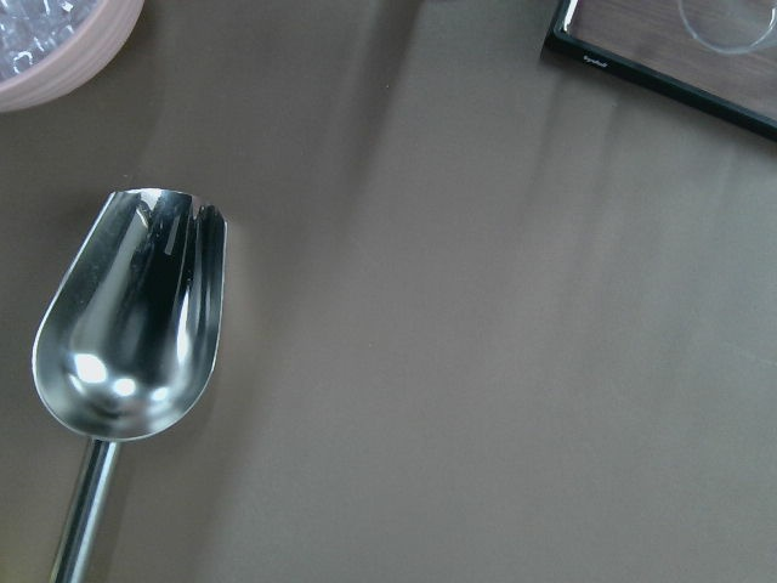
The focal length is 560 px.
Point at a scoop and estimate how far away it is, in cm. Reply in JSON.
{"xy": [135, 328], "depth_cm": 32.2}
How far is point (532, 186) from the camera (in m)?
0.359
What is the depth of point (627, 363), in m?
0.365
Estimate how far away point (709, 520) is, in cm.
37.1
